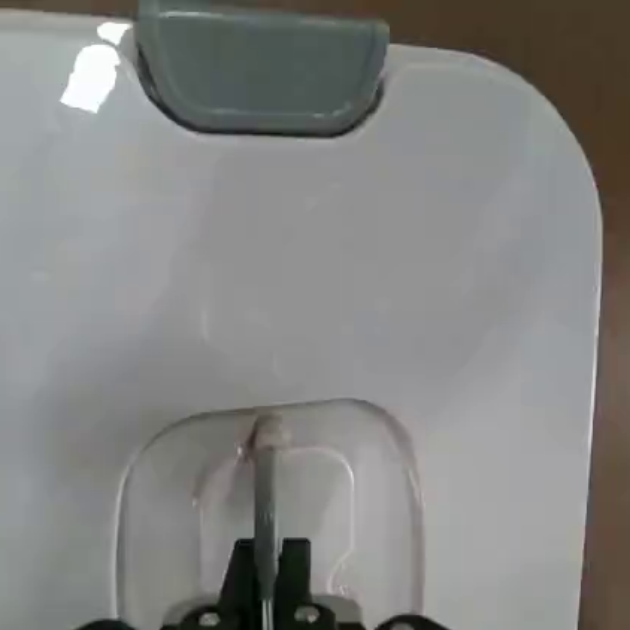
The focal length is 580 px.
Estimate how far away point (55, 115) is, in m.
0.14
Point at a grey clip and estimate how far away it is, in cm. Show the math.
Position in the image: (224, 67)
Endpoints: (140, 58), (377, 86)
Apparent size = √((377 − 140)² + (86 − 58)²) = 239 px
True size ≈ 6.3 cm
Distance = focal length × true size / apparent size = 580 × 6.3 / 239 = 15.3 cm
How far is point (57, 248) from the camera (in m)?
0.15
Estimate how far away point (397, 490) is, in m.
0.19
